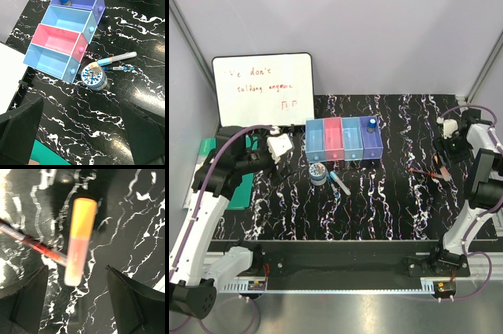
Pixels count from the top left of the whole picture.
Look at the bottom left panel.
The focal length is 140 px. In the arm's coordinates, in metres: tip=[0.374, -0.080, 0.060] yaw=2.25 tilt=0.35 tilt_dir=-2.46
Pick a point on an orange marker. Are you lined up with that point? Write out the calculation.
Orange marker: pixel (78, 243)
Spot straight below the gripper: (76, 255)
Error right in the image ≈ 0.003 m
Error up in the image ≈ 0.017 m
Image right, in the arm's axes = (cos(yaw), sin(yaw)) = (cos(2.25), sin(2.25)) = (-0.628, 0.778)
Image up, in the arm's axes = (-sin(yaw), cos(yaw)) = (-0.778, -0.628)
Move = error right · image right + error up · image up = 0.003 · (-0.628, 0.778) + 0.017 · (-0.778, -0.628) = (-0.015, -0.008) m
Target = tip + move = (0.374, -0.080) + (-0.015, -0.008) = (0.359, -0.088) m
Distance to move = √((-0.015)² + (-0.008)²) = 0.017 m
Lined up (within 0.02 m)? 0.017 < 0.02, so yes
